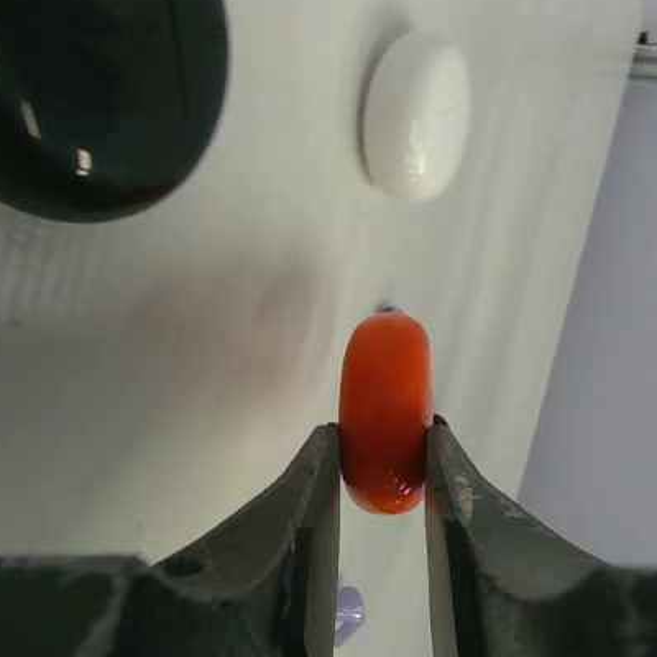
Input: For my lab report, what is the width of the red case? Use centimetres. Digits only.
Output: 2.0
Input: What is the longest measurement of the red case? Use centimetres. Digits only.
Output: 4.7
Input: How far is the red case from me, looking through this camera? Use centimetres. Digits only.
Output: 13.6
